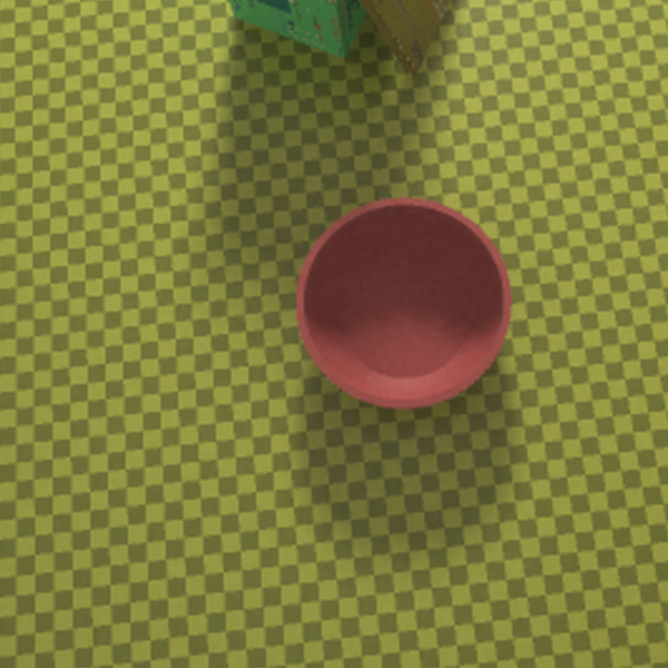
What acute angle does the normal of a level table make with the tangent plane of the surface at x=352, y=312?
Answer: 88 degrees
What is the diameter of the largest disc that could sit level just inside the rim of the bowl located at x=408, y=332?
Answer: 8.9 centimeters
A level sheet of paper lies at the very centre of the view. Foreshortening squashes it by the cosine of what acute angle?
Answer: 13 degrees
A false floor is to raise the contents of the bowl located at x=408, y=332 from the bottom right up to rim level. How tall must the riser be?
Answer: 2.8 centimeters
